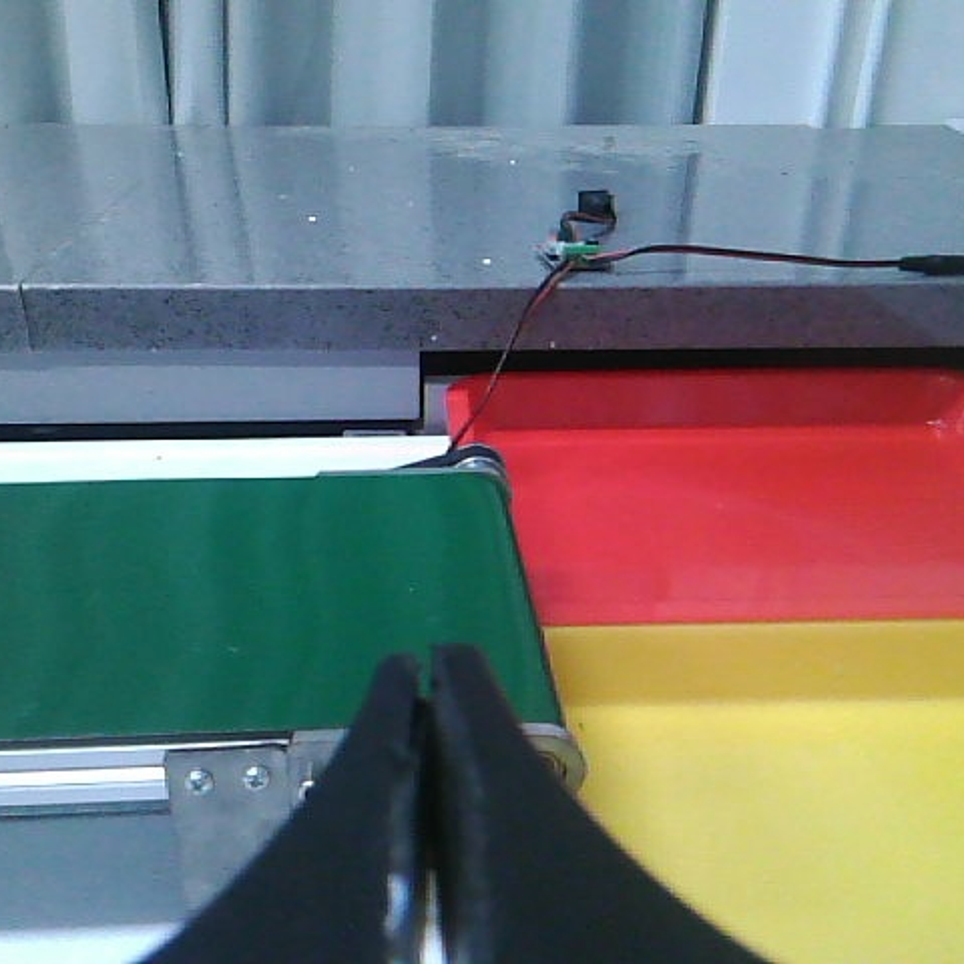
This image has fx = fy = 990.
Q1. Fingertips to the red tray at pixel (748, 515), what's the distance in cm? Digits only.
A1. 43.4

Q2. How far forward, along the gripper's axis, is the green belt at pixel (145, 601) from the tips of the jaws in cm? Digits only.
A2. 19.1

Q3. Operator here: in the gripper camera, should I jog up or down to aim at the yellow tray at pixel (828, 786)?
A3. down

Q4. What is the depth gap between the gripper fingertips and the yellow tray at pixel (828, 786), along the approach direction only in cm? Digits only.
A4. 18.6

Q5. Would lining up on the green belt at pixel (145, 601) mean heading right?
A5. No

